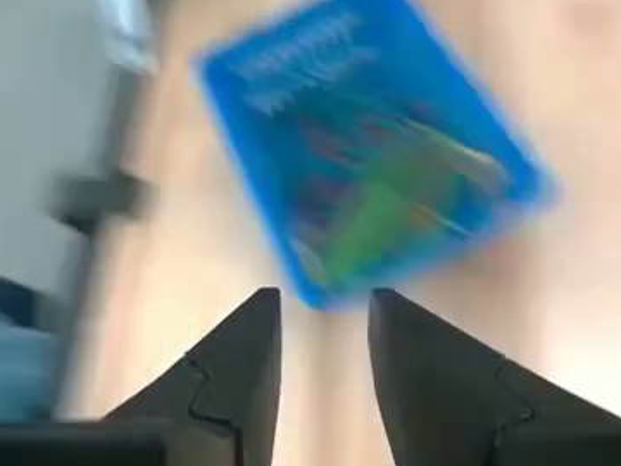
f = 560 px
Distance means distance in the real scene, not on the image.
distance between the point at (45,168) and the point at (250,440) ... 141.3 cm
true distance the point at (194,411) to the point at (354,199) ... 24.0 cm
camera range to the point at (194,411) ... 6.1 cm
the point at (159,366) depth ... 29.5 cm
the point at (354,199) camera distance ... 29.5 cm
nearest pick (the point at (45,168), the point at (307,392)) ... the point at (307,392)
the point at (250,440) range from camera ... 6.6 cm
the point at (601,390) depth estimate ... 24.9 cm
